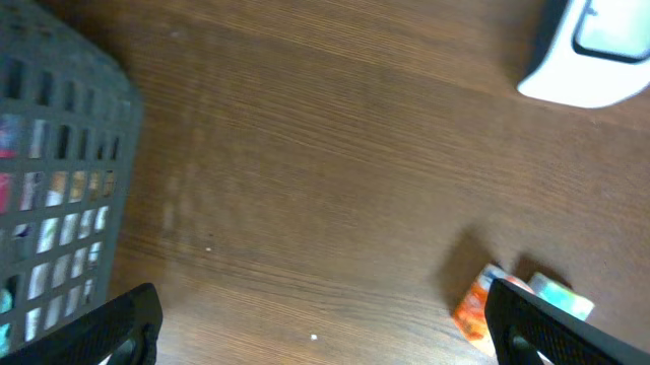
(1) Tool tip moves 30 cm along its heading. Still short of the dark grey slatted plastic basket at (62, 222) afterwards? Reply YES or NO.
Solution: NO
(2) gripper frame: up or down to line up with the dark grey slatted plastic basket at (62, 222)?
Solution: down
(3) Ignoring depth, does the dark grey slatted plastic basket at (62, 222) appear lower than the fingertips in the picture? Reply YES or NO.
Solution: NO
